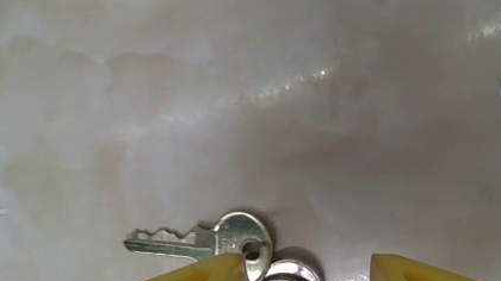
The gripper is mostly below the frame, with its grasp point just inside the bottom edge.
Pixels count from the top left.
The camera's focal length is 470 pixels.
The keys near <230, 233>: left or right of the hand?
I'm going with left.
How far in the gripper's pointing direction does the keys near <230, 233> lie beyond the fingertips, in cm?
Still 2.8 cm.
